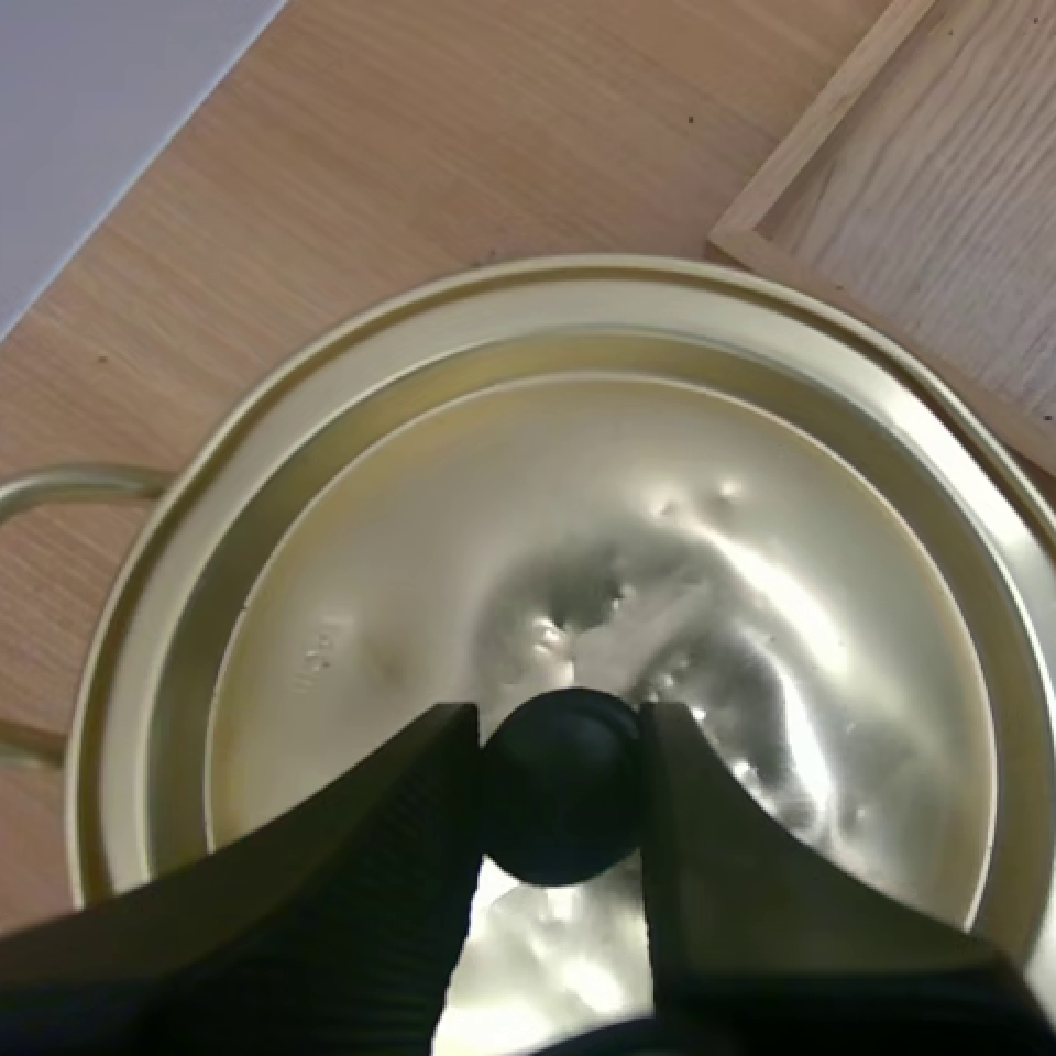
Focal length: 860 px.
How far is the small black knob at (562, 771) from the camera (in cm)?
11.8
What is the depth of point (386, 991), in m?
0.088
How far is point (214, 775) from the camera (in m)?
0.147
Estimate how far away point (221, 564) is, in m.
0.146
